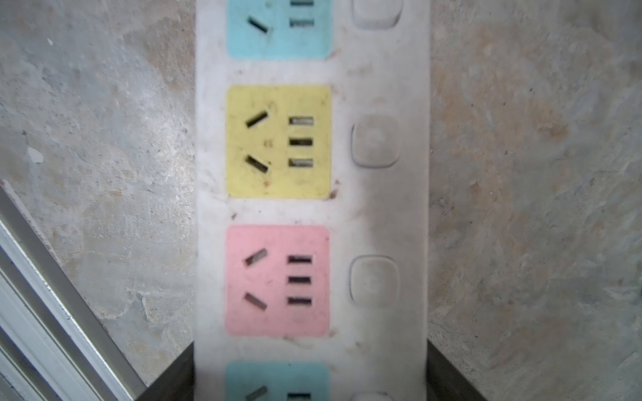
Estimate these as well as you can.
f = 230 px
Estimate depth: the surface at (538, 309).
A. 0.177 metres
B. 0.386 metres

A

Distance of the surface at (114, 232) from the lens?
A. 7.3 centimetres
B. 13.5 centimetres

B

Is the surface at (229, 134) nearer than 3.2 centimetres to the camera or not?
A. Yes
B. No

B

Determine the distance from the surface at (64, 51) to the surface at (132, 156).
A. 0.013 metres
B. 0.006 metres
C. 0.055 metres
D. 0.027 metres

C

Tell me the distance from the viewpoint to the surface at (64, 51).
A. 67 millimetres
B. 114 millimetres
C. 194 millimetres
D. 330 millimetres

B

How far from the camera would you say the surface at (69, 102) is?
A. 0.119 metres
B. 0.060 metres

A

